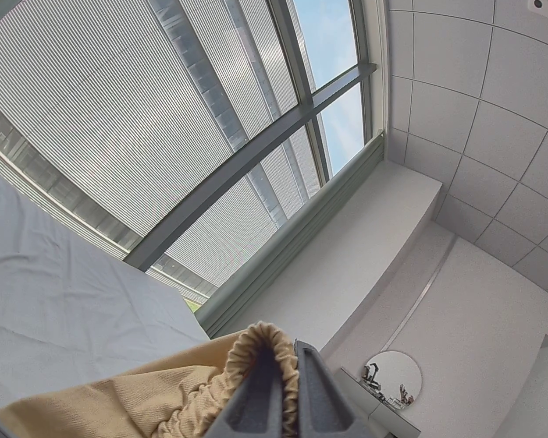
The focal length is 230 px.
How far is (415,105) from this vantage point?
1835 mm

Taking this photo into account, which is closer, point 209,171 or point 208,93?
point 208,93

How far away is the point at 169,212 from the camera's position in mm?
1379

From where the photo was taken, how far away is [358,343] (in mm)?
2245

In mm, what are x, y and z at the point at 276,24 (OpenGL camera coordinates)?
(5, 1246, -1188)

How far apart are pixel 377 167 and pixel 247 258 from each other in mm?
1932

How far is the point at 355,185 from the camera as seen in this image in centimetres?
242.8

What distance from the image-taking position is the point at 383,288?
2.413 metres

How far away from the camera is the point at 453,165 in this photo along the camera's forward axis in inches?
75.33

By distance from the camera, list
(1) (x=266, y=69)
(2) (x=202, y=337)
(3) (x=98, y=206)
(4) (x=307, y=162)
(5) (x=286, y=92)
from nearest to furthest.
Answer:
1. (3) (x=98, y=206)
2. (2) (x=202, y=337)
3. (1) (x=266, y=69)
4. (5) (x=286, y=92)
5. (4) (x=307, y=162)

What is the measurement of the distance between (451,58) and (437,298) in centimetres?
246.1

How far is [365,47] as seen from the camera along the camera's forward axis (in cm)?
176.4

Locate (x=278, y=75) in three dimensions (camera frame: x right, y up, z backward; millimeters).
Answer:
(25, 1000, -1433)

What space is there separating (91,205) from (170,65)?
2.674 ft

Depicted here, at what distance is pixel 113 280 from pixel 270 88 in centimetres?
147.6

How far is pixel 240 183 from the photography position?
1.556m

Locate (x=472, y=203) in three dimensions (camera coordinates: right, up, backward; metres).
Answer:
(2.177, 0.185, -1.977)

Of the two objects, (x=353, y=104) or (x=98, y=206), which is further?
(x=353, y=104)

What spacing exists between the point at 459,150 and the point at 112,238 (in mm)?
2883

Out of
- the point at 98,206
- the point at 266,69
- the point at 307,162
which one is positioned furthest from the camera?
the point at 307,162

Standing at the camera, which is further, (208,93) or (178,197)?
(178,197)

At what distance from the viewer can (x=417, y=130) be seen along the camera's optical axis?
2023mm

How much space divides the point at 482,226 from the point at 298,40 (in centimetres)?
271.2
